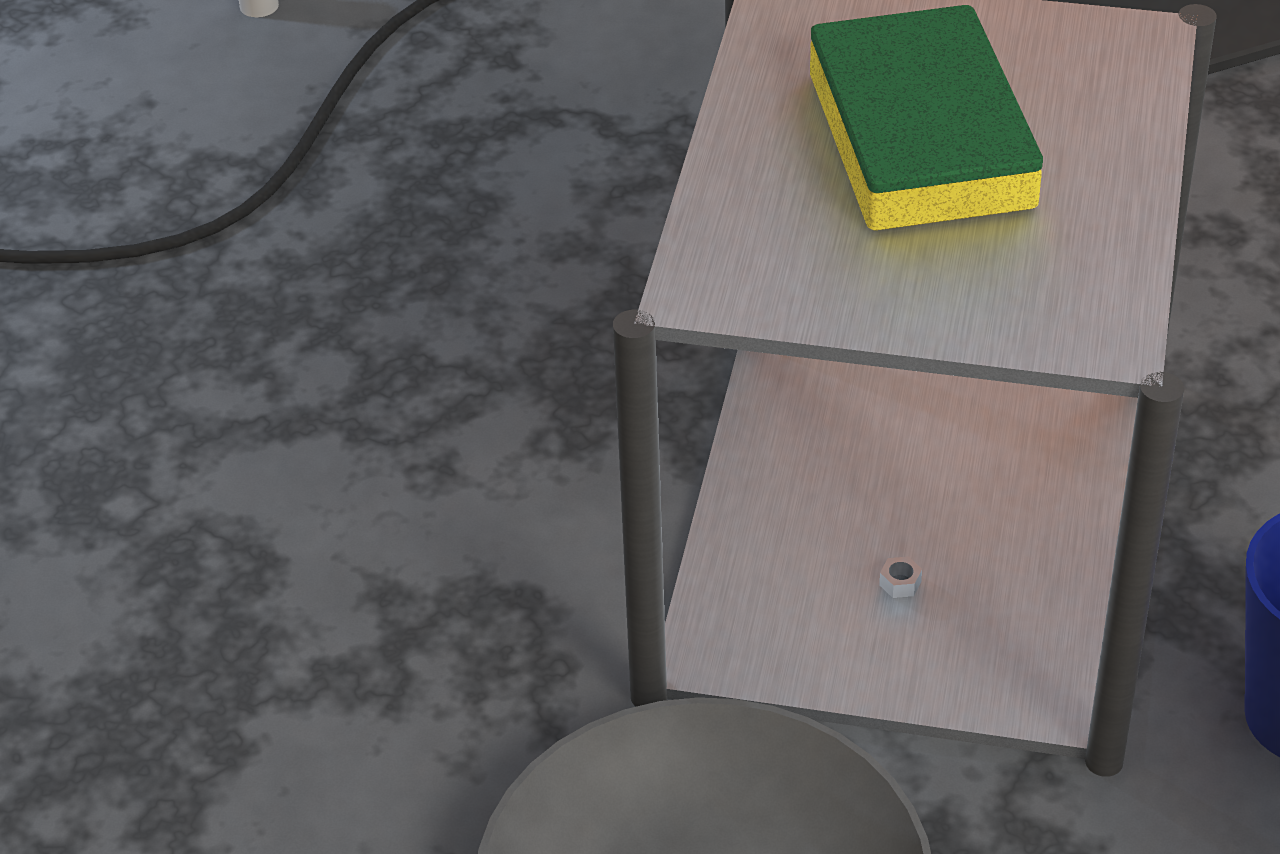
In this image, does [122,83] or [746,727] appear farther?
[122,83]

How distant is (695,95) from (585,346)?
205 mm

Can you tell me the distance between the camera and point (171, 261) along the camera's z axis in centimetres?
131.8

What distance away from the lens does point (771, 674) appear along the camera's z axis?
1.105 meters

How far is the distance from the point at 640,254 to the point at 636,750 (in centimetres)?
33.3

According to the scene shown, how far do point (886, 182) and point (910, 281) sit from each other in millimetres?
38

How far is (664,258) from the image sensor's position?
98.3cm

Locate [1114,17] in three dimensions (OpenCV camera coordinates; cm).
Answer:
(19.7, -17.0, 108.4)

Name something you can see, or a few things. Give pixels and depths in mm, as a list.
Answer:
- nut (900,569): 1140 mm

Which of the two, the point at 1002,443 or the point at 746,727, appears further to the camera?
the point at 1002,443

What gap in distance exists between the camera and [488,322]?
1278 mm

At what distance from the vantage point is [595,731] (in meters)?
1.053

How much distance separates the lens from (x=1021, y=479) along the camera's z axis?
46.55 inches

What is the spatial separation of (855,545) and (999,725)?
0.116 meters

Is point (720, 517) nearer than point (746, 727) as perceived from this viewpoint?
No

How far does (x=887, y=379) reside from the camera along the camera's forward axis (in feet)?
4.041

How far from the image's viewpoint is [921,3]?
1095 millimetres

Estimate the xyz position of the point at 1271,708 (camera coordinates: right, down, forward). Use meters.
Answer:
(0.255, 0.114, 1.055)
